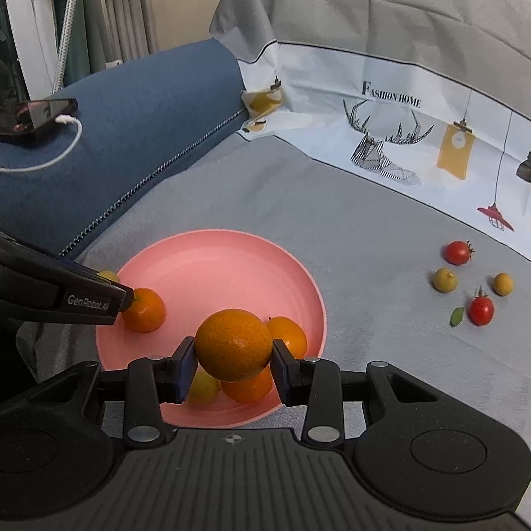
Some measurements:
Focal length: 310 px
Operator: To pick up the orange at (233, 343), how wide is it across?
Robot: about 3.3 cm
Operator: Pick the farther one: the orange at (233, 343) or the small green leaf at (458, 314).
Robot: the small green leaf
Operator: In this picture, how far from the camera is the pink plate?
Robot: about 30.3 cm
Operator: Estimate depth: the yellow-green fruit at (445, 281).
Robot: about 28.2 cm
